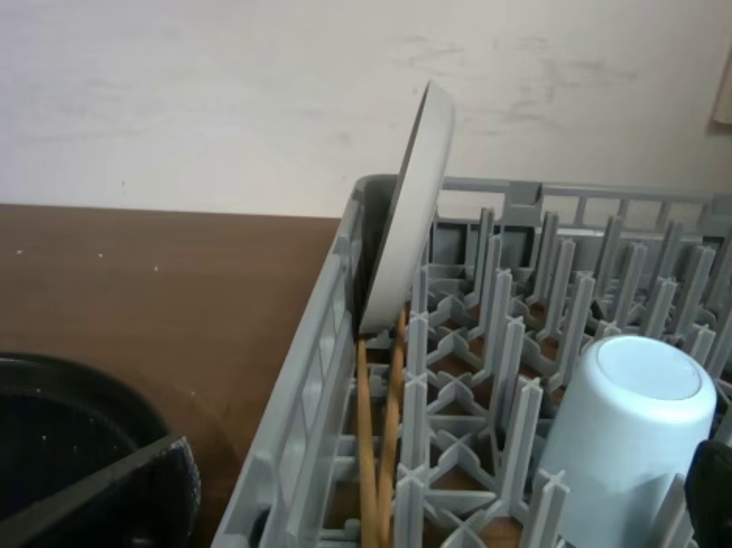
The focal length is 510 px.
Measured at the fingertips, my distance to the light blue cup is 14 centimetres.
